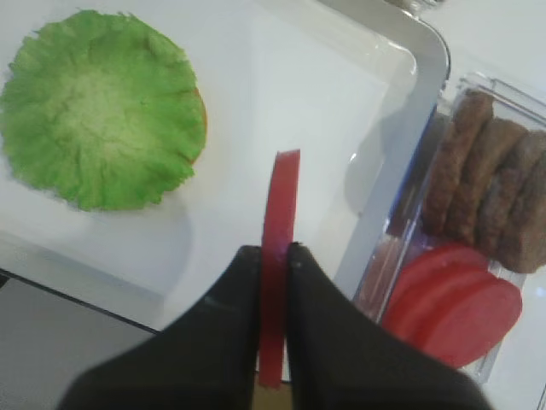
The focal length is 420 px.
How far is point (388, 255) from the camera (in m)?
0.270
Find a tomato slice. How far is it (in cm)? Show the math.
Pixel: (277, 237)
Endpoints: (265, 385), (284, 152)
Apparent span = sqrt((284 - 265)**2 + (385 - 152)**2) = 234 px
True span ~ 7.0 cm
Depth = focal length * true span / apparent span = 420 * 7.0 / 234 = 12.6 cm
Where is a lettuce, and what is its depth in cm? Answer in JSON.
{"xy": [103, 119], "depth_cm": 25.2}
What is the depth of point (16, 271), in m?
0.259
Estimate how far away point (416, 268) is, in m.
0.257
